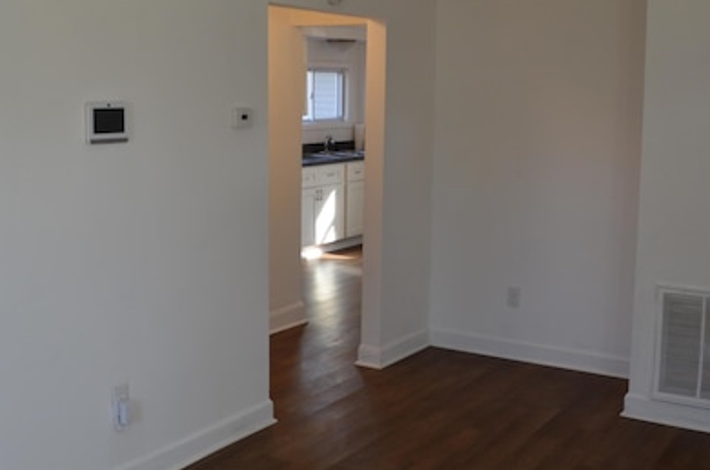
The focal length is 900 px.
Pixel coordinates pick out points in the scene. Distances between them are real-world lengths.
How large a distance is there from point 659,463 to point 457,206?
6.81 feet

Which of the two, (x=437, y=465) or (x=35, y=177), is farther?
(x=437, y=465)

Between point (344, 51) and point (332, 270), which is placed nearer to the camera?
point (332, 270)

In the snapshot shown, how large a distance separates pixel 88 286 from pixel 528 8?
299 centimetres

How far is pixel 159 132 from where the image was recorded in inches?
143

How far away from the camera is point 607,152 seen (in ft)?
16.3

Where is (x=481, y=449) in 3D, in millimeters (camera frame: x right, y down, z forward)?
(583, 982, 4138)

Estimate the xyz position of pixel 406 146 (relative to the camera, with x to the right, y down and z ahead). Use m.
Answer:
(0.31, -0.52, 5.29)

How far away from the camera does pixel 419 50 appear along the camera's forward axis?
5.28 meters

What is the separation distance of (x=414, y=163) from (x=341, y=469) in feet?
6.88

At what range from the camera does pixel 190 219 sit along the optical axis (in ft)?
12.6

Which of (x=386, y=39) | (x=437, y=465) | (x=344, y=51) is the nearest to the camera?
(x=437, y=465)

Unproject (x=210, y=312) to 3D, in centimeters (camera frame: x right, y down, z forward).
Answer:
(-64, 34, 400)

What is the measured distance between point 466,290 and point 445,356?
0.43m

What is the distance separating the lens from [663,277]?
4.41 m

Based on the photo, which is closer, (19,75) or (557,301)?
(19,75)

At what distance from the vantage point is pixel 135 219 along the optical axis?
3.58 meters

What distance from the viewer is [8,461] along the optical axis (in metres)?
3.22

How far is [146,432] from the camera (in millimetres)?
3754

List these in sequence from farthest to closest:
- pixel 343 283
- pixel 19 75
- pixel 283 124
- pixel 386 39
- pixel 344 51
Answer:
pixel 344 51 > pixel 343 283 > pixel 283 124 > pixel 386 39 > pixel 19 75

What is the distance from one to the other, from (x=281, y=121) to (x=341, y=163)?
2.67 m

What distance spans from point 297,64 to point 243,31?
1927 millimetres

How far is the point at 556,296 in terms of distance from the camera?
5.25 m
